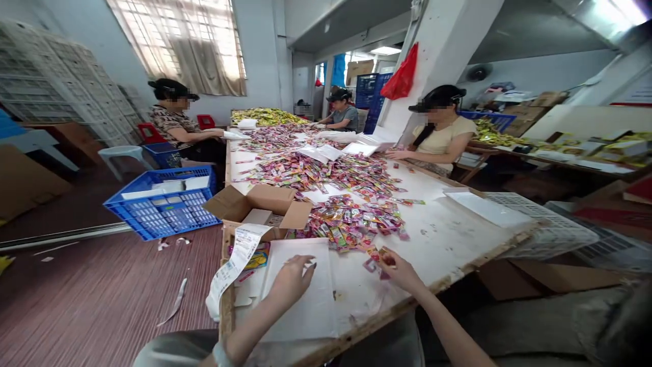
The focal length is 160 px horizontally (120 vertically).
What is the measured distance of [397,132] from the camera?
4.488ft

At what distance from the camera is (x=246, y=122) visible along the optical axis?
84.20 inches

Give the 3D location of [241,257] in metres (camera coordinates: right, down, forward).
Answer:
(-0.207, 0.261, 0.425)

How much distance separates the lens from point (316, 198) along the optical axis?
0.774 meters

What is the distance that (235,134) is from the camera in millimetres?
1536

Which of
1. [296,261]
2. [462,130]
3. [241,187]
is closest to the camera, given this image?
[296,261]

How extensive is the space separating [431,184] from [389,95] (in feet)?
3.140

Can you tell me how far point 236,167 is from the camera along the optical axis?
1.085 metres

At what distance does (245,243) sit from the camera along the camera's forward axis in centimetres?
42.6

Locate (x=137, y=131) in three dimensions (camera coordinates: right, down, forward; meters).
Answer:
(-3.804, -1.430, 3.337)

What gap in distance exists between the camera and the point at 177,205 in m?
1.095

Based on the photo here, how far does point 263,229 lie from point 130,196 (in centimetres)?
115.9

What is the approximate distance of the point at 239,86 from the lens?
3947mm

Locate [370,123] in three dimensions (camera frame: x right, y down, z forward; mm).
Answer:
(1304, -1994, 4014)

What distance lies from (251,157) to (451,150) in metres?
1.358

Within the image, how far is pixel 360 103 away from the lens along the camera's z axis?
4.194 meters

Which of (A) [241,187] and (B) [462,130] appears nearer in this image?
(A) [241,187]

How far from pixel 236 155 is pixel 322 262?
118.4cm

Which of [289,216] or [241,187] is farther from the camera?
[241,187]

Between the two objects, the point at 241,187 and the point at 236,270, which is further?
the point at 241,187

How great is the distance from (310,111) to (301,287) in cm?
580.4

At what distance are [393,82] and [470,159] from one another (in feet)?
6.548

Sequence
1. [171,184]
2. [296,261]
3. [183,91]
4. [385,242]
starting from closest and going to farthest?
1. [296,261]
2. [385,242]
3. [183,91]
4. [171,184]
